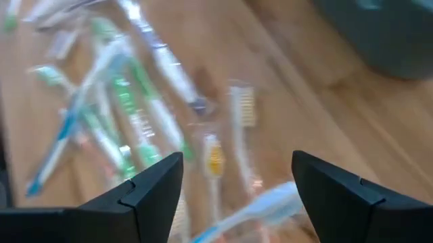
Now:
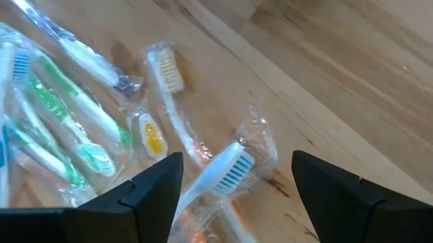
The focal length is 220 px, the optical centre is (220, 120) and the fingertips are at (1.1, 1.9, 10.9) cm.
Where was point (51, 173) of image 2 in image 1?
[105, 159]
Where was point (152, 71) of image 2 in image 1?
[231, 103]
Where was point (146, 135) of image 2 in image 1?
[209, 155]
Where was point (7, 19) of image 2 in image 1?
[116, 19]
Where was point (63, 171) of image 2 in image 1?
[117, 161]
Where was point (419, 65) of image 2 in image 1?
out of view
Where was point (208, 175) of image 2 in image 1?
[258, 205]
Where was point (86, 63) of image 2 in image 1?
[171, 77]
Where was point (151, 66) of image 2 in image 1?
[231, 98]
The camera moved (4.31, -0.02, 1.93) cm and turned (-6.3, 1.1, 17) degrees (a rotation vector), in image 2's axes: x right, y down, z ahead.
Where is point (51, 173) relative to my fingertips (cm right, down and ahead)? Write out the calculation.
Same point in image 1: (105, 159)
Lens distortion: small
With the camera's turn undone = (105, 159) rotated by (6.3, -1.1, -17) degrees = (115, 167)
Shift in x = 115 - 51 = 64 px
Pixels from centre = 115 - 220 = -105 px
Depth = (focal length * move right - pixels from centre * move ahead) / shift = (220 * 4.31 - (-105) * 1.93) / 64 = (948.2 - (-202.65)) / 64 = 1150.85 / 64 = 18.0 cm
Right of the camera ~ -14.1 cm
Down from the camera ~ 4.4 cm
Offset = (right, down, depth) - fingertips = (-14.1, 4.4, 18.0) - (1.1, 1.9, 10.9) = (-15.2, 2.5, 7.1) cm
Between the fingers? no
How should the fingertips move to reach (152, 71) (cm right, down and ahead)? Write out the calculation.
Same point in image 1: (231, 103)
Lens distortion: small
With the camera's turn undone = (231, 103) rotated by (6.3, -1.1, -17) degrees = (218, 77)
Shift in x = 218 - 152 = 66 px
Pixels from centre = 218 - 220 = -2 px
Depth = (focal length * move right - pixels from centre * move ahead) / shift = (220 * 4.31 - (-2) * 1.93) / 66 = (948.2 - (-3.86)) / 66 = 952.06 / 66 = 14.4 cm
Right of the camera = (x - centre x) * depth / focal length = (152 - 220) * 14.4 / 220 = -4.5 cm
Down from the camera = (y - centre y) * depth / focal length = (71 - 120) * 14.4 / 220 = -3.2 cm
Offset = (right, down, depth) - fingertips = (-4.5, -3.2, 14.4) - (1.1, 1.9, 10.9) = (-5.6, -5.1, 3.5) cm
Between the fingers? no
